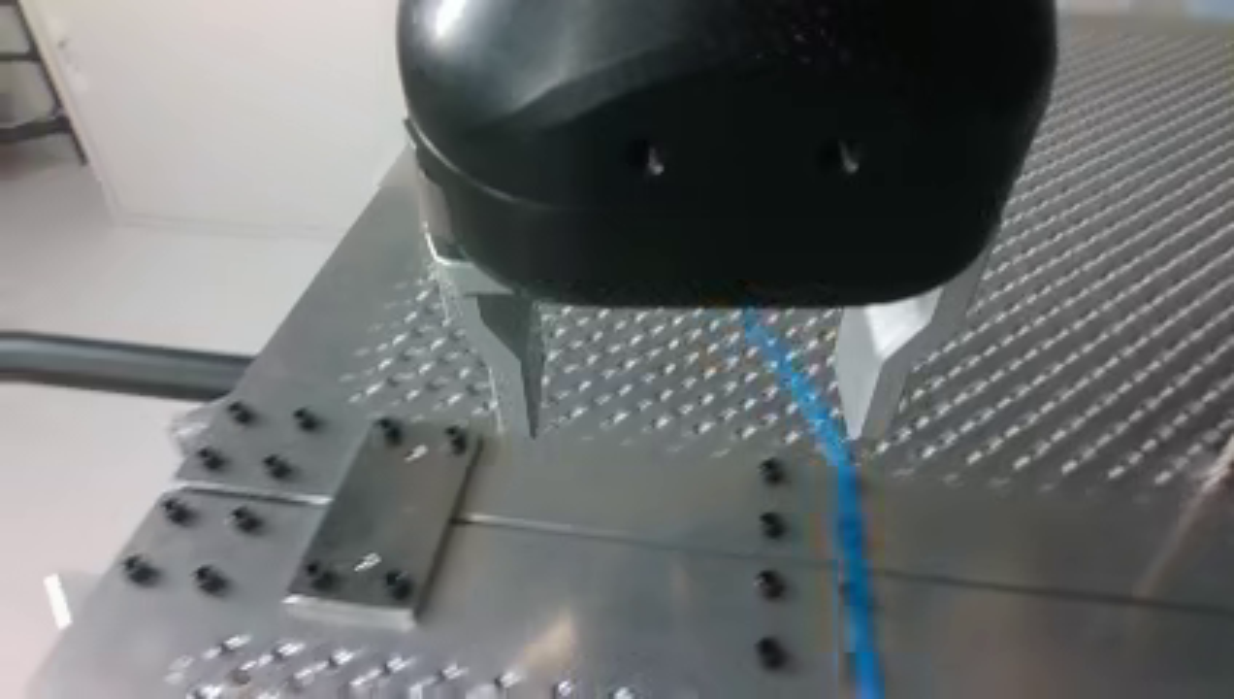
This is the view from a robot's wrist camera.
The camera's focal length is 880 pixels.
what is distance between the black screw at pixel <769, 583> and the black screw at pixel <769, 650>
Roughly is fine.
I get 1 inch.
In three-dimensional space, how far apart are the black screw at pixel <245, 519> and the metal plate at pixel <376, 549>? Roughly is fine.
That's roughly 2 inches.
